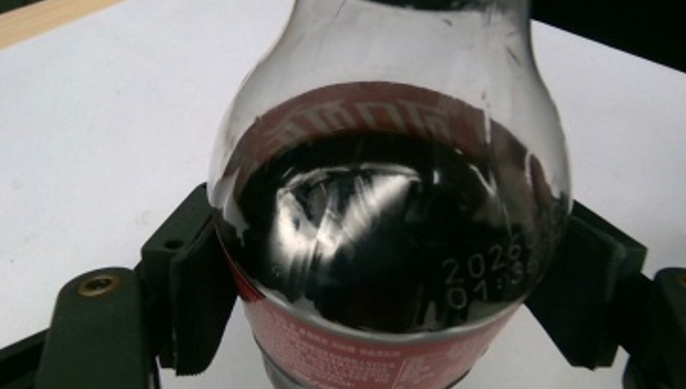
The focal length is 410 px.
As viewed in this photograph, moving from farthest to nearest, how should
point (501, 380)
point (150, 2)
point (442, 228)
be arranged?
1. point (150, 2)
2. point (501, 380)
3. point (442, 228)

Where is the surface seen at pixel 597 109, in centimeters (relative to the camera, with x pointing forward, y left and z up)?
(31.6, -19.7, 6.6)

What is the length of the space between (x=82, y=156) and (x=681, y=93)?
0.449 meters

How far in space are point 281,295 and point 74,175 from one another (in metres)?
0.225

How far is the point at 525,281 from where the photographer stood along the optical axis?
7.2 cm

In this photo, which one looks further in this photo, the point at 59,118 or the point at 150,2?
the point at 150,2

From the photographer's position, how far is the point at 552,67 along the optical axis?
1.147ft

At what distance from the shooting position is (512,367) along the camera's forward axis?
0.611 ft

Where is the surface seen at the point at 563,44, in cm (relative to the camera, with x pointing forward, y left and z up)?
(37.6, -20.2, 13.7)

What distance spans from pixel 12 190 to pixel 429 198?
0.257 m

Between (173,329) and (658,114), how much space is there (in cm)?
37.6

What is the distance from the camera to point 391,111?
65mm

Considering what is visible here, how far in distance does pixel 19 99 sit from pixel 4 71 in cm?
3.9

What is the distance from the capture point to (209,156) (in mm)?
256

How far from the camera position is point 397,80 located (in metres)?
0.062

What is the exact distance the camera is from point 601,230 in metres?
0.080

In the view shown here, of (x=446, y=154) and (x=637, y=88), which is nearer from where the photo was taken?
(x=446, y=154)

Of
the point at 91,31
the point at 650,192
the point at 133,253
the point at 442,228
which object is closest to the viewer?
the point at 442,228

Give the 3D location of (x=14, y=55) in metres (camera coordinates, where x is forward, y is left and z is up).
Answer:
(0.303, 0.245, 0.103)

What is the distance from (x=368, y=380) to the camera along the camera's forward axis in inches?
2.95

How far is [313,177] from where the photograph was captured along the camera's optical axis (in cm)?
6.9

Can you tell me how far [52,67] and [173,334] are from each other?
1.018ft

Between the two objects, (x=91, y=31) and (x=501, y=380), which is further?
(x=91, y=31)
